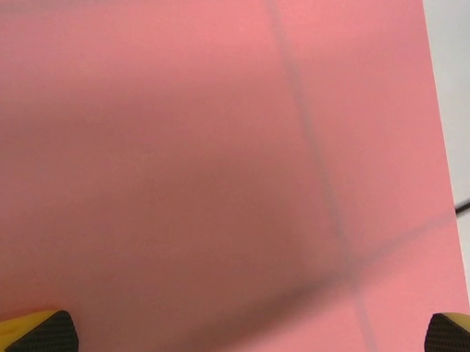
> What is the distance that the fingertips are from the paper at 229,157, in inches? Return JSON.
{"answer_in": 1.9}
